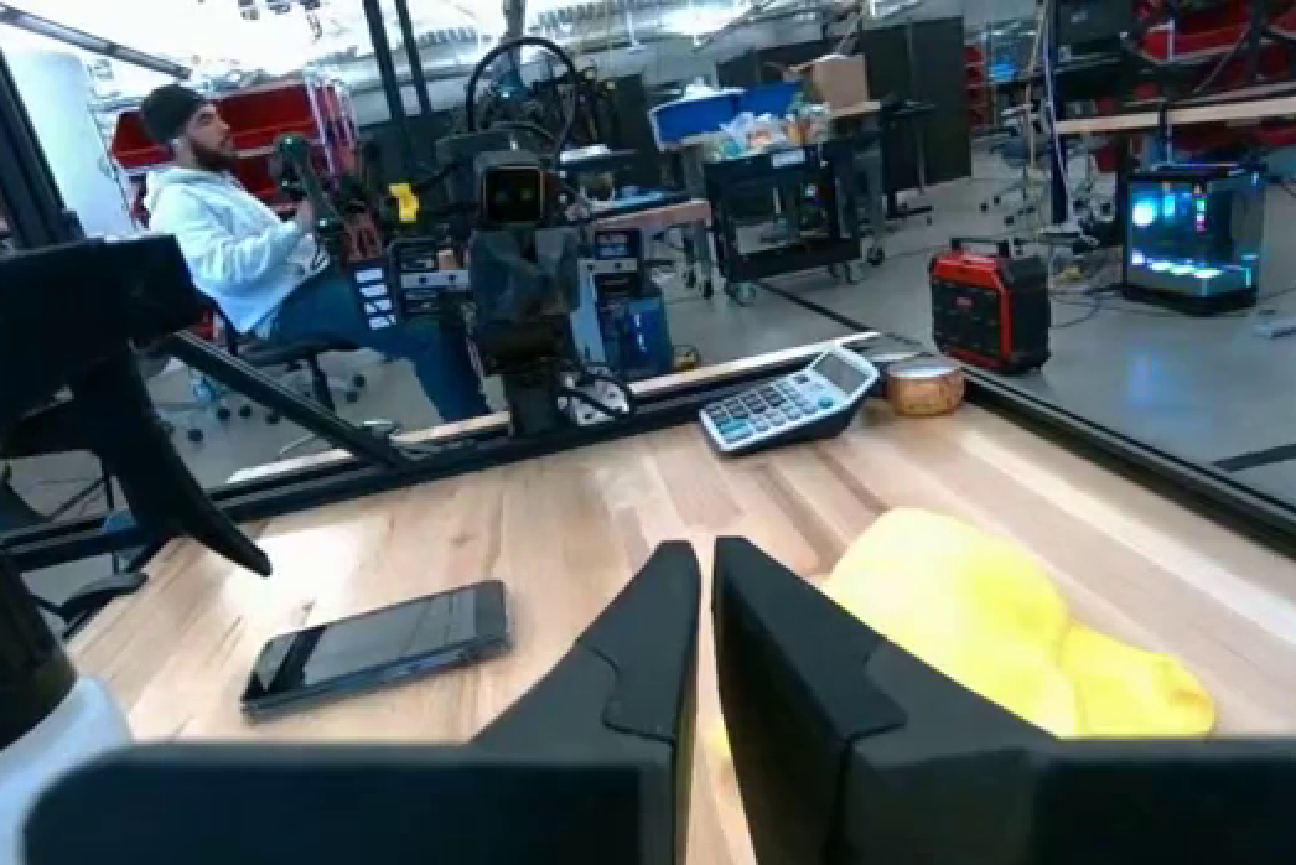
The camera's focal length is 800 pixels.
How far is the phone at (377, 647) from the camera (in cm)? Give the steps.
Physical span ≈ 15.2 cm
Endpoints: (248, 682), (504, 614)
Apparent span = √((504 - 248)² + (682 - 614)²) = 265 px
Distance = focal length · physical span / apparent span = 800 · 15.2 / 265 = 45.9 cm
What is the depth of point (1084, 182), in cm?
411.3
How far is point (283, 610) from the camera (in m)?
0.56
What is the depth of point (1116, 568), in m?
0.42
